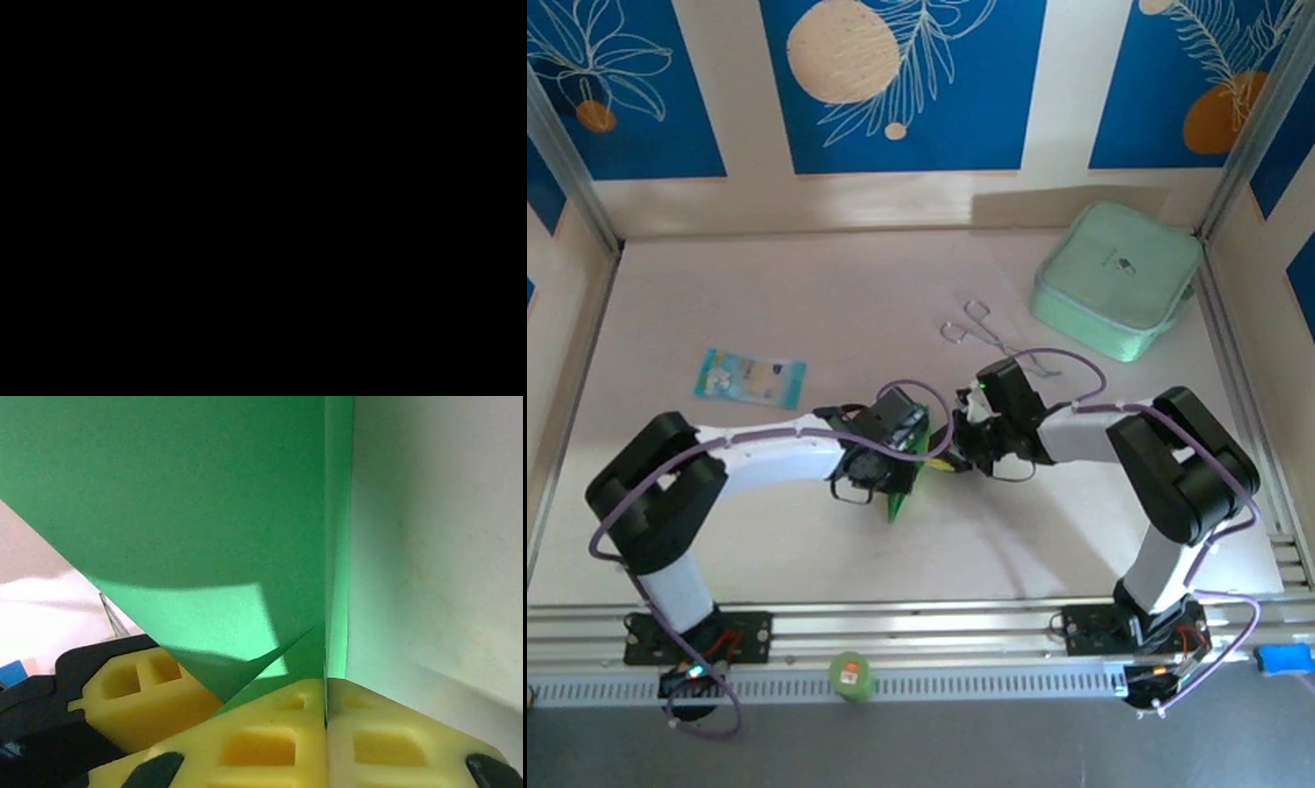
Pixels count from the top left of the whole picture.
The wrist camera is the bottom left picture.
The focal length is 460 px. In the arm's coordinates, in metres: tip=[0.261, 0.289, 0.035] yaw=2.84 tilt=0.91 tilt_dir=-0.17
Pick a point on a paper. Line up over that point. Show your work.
Paper: at (158, 409)
Going straight down, the gripper lands at: (408, 646)
Offset right in the picture: about -0.037 m
Offset up in the picture: about 0.054 m
Picture right, in the arm's axes = (cos(yaw), sin(yaw)) = (cos(2.84), sin(2.84)) = (-0.955, 0.297)
Picture up, in the arm's axes = (-sin(yaw), cos(yaw)) = (-0.297, -0.955)
Move = offset right * picture right + offset up * picture up = -0.037 * (-0.955, 0.297) + 0.054 * (-0.297, -0.955) = (0.019, -0.063) m
Target = tip + move = (0.261, 0.289) + (0.019, -0.063) = (0.280, 0.226) m
Distance to move = sqrt(0.019^2 + (-0.063)^2) = 0.066 m
Already lined up (within 0.02 m)? 0.066 >= 0.02, so no
